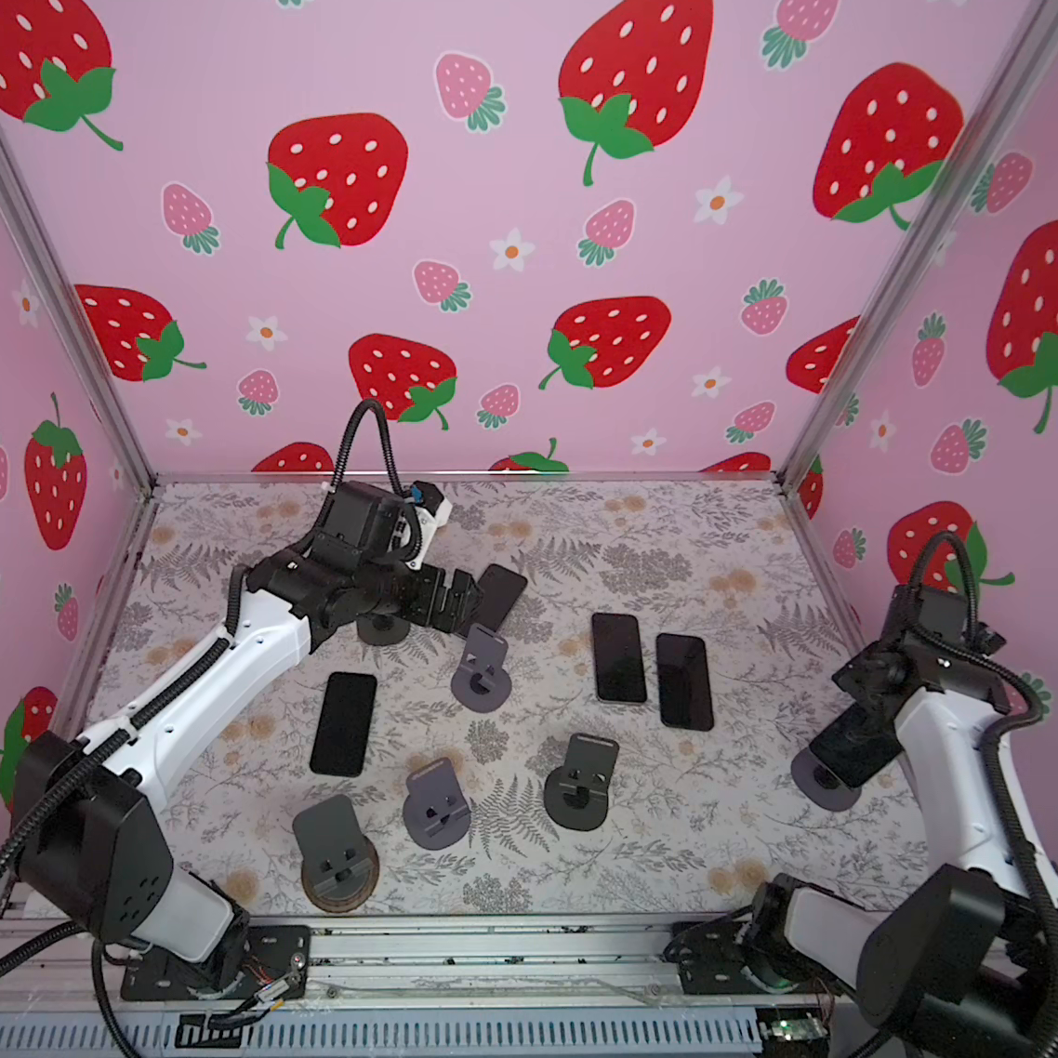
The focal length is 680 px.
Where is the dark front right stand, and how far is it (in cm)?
(577, 793), 82.5 cm
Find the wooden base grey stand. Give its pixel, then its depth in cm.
(340, 865), 76.0 cm
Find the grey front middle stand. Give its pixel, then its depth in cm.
(437, 813), 80.3 cm
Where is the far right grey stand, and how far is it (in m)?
(808, 771), 0.899 m
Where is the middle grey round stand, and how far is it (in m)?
(482, 681), 0.916 m
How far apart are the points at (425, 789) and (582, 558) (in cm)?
50.0
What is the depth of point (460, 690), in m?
0.966
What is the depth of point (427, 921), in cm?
79.0
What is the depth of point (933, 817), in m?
0.488
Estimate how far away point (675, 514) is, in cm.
118.6
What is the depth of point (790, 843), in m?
0.837
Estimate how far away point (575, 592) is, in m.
1.078
